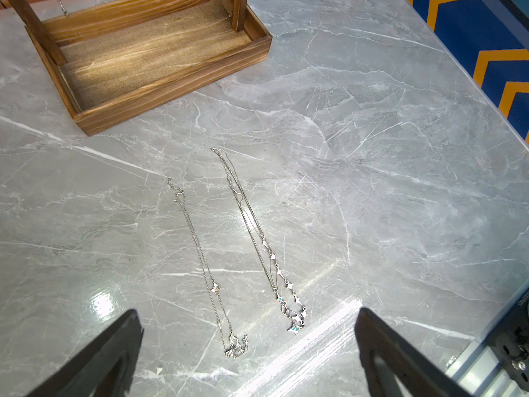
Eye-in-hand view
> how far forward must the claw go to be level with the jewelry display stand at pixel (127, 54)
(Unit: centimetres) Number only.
33.1
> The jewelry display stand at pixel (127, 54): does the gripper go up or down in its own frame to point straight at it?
up
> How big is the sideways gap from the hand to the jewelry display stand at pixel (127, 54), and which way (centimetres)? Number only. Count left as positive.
+18.5
